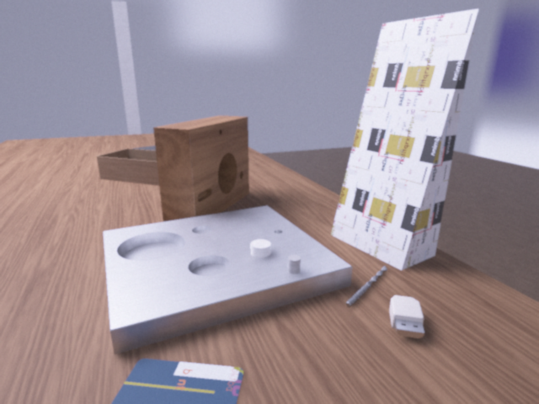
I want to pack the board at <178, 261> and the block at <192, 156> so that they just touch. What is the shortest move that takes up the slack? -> 4 millimetres
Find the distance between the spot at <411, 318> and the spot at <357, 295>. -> 37 millimetres
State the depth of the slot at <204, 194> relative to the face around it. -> 6 millimetres
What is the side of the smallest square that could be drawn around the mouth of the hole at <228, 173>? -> 45 millimetres
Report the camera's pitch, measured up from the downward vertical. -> 71 degrees
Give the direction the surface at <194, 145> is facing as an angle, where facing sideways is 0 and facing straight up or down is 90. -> 0 degrees
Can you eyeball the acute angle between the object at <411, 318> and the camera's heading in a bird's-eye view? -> 13 degrees
